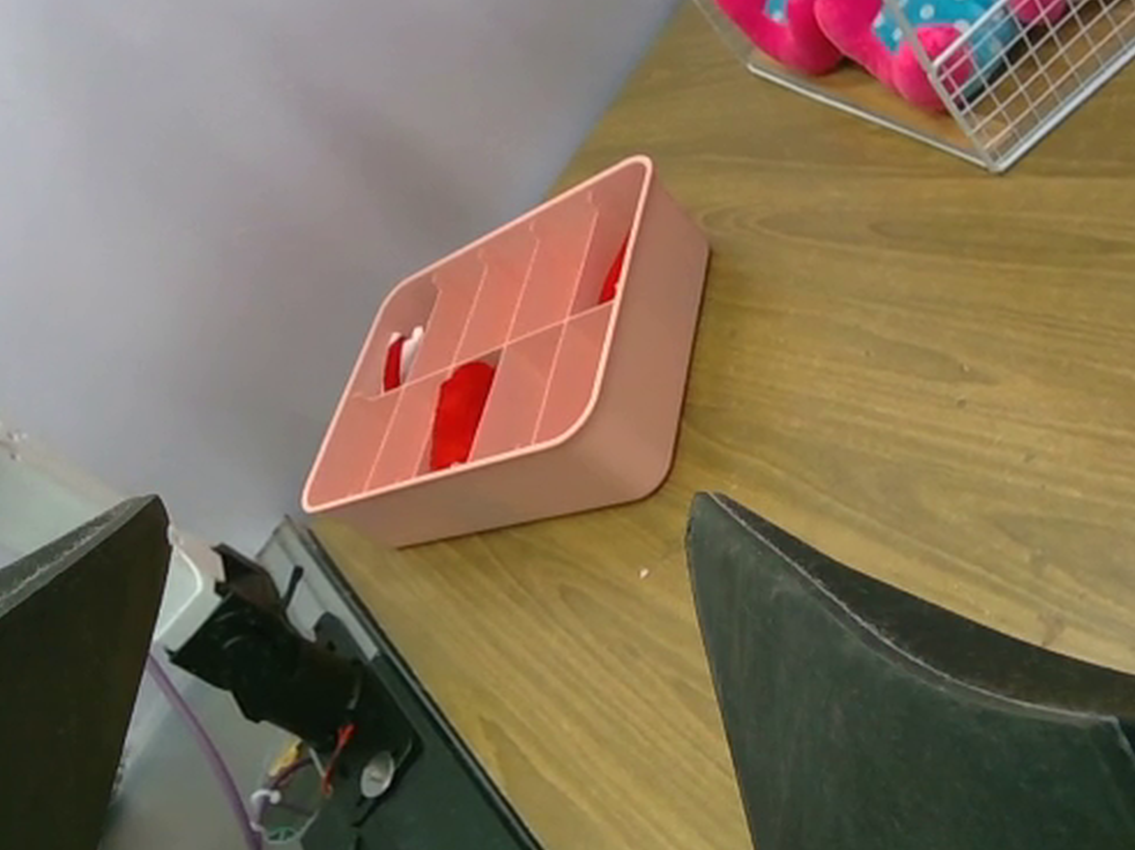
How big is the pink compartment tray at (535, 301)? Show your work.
Actual size ~ 33.6 cm
Opposite edges: (304, 507), (702, 291)
Size in pixels = sqrt((702 - 304)**2 + (507 - 291)**2) = 453 px
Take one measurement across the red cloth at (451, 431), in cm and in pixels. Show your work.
Actual size ~ 8.0 cm
Opposite edges: (440, 469), (473, 363)
Size in pixels = sqrt((473 - 440)**2 + (469 - 363)**2) = 111 px
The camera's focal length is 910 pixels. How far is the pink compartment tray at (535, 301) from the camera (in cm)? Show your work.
Depth = focal length * actual size / size in pixels = 910 * 33.6 / 453 = 67.5 cm
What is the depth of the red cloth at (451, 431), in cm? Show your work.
Depth = focal length * actual size / size in pixels = 910 * 8.0 / 111 = 65.6 cm
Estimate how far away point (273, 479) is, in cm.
90.9
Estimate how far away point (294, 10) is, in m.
0.811
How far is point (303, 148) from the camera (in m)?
0.844
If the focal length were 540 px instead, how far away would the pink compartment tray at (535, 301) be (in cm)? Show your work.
Depth = focal length * actual size / size in pixels = 540 * 33.6 / 453 = 40.1 cm
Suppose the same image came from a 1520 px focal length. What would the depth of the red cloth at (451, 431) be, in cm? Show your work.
Depth = focal length * actual size / size in pixels = 1520 * 8.0 / 111 = 109.5 cm
